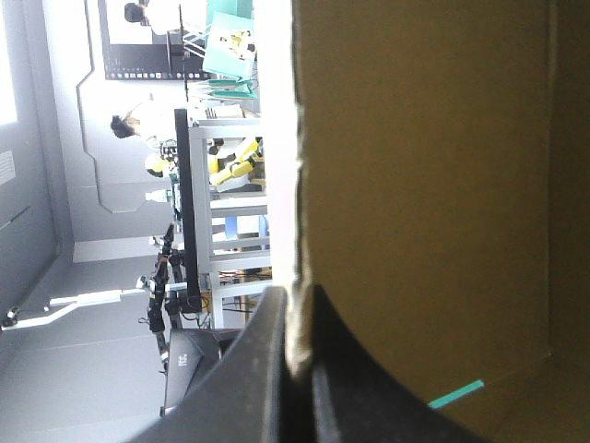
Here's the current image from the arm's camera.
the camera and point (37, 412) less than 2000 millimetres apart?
No
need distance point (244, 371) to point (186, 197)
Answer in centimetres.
Roughly 183.8 centimetres
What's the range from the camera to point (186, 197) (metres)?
Roughly 1.866 metres
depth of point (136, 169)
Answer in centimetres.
Roughly 556.3 centimetres
